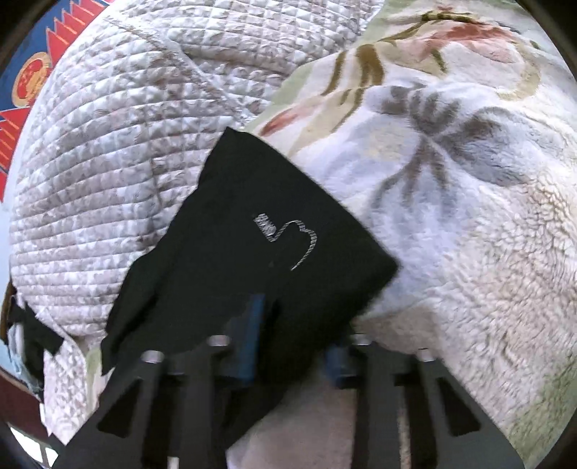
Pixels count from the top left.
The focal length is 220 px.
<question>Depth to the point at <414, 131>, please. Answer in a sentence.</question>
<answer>The estimated depth of the point at <414, 131> from the camera is 11 centimeters.</answer>
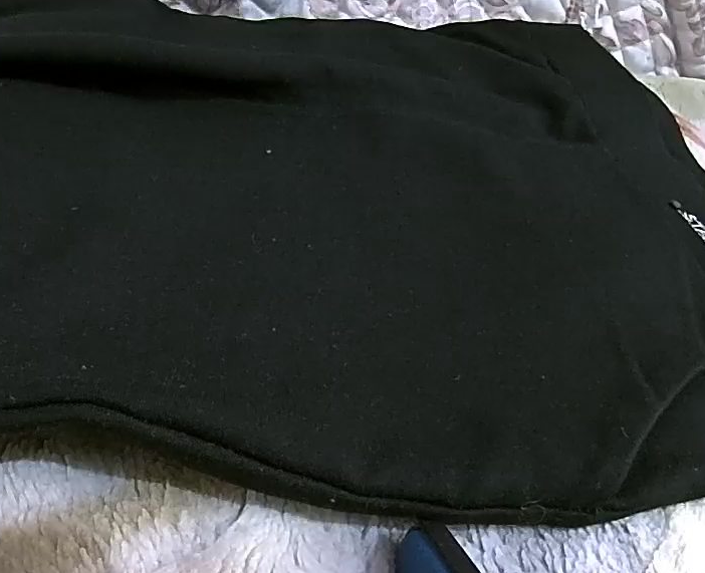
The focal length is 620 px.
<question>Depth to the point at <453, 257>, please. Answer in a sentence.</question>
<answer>The estimated depth of the point at <453, 257> from the camera is 18 centimeters.</answer>
